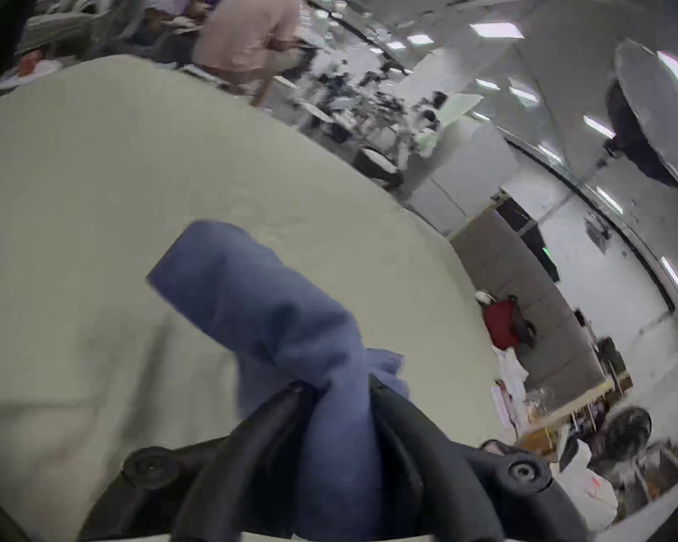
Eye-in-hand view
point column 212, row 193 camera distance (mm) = 331
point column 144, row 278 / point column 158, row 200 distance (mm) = 125
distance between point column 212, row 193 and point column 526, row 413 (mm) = 1198
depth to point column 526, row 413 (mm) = 656
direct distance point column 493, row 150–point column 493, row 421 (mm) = 3410
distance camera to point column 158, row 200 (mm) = 254
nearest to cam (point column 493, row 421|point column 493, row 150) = point column 493, row 421
